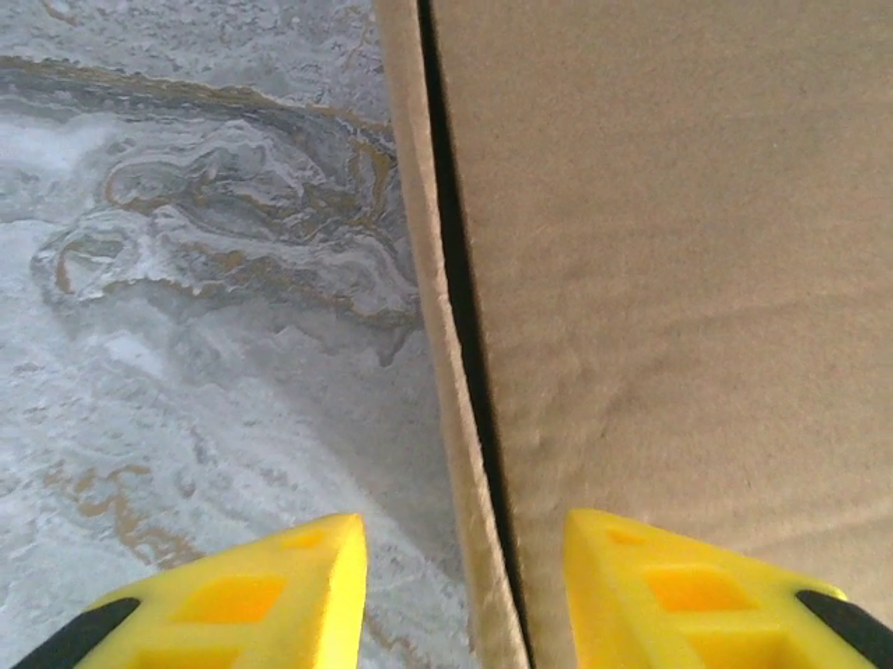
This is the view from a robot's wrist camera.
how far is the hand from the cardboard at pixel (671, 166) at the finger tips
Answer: 4.9 in
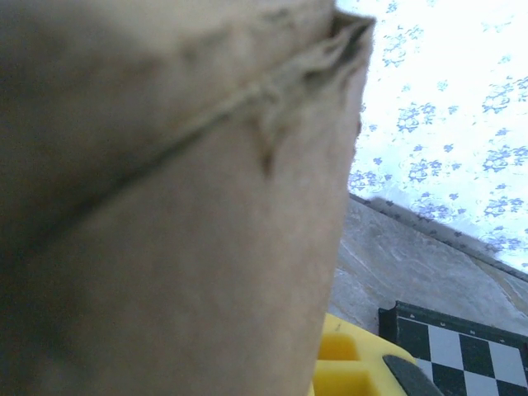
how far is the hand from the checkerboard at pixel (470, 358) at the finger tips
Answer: 15.3 in
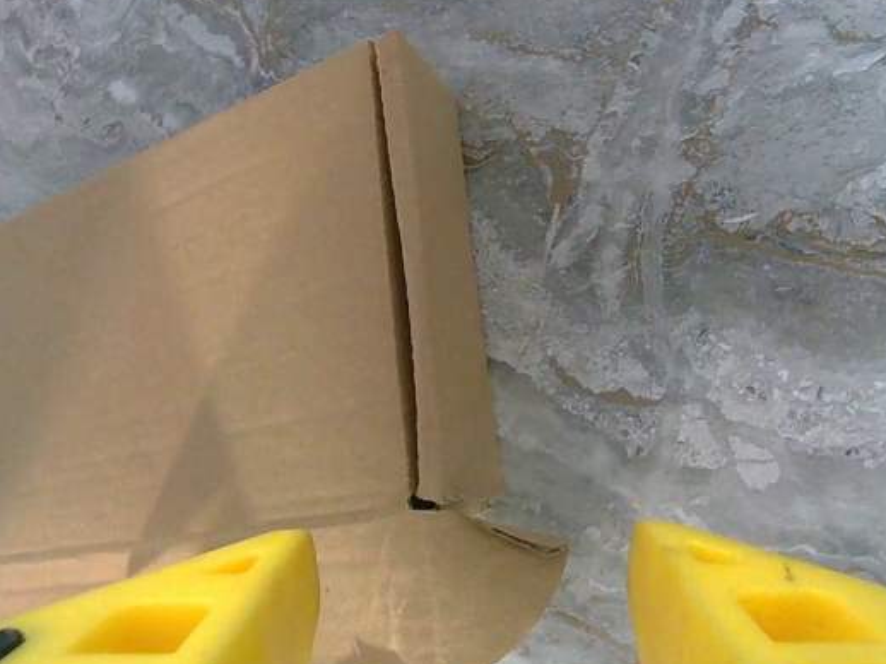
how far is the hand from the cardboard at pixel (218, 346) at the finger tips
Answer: 6.8 in
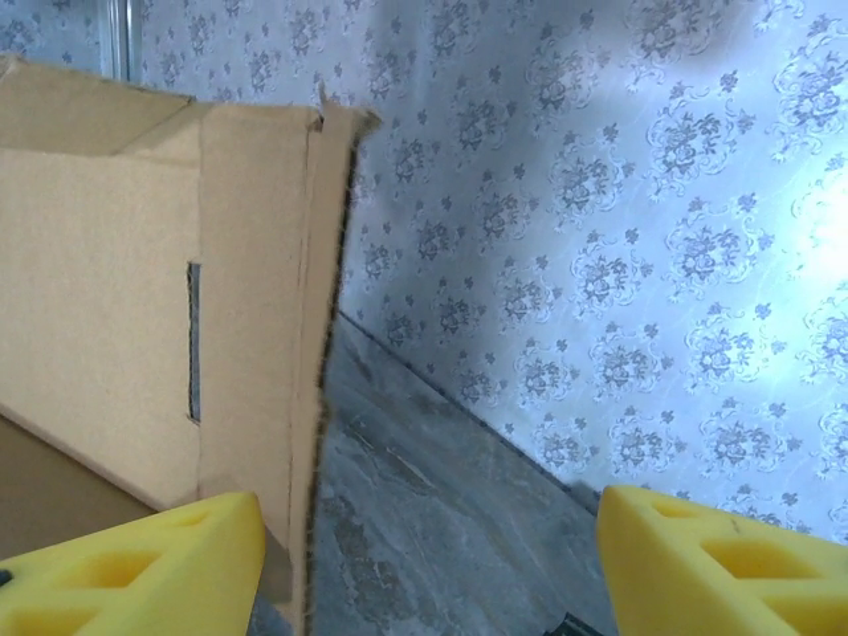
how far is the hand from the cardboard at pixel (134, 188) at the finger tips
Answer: 5.9 in
